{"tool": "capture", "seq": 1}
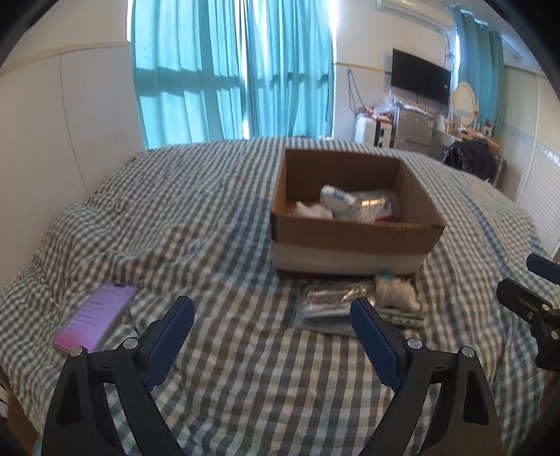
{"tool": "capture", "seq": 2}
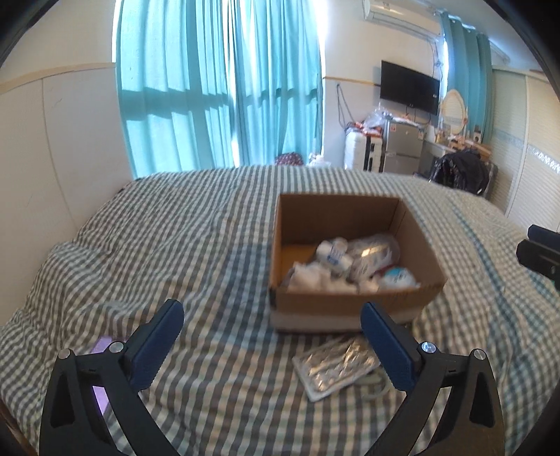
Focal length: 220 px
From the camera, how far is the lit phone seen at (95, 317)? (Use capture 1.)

Approximately 20 cm.

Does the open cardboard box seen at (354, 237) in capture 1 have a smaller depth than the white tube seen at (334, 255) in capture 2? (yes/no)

Yes.

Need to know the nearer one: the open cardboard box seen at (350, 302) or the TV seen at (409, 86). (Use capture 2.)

The open cardboard box.

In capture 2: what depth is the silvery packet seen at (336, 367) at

Approximately 22 cm.

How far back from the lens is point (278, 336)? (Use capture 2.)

Approximately 27 cm.

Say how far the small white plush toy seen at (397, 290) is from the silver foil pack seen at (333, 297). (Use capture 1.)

Approximately 8 cm.

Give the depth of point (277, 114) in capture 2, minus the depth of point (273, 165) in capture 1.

149 cm.

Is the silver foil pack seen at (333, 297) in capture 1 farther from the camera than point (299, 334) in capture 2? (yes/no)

No.

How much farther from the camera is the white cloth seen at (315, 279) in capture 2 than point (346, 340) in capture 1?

5 cm.

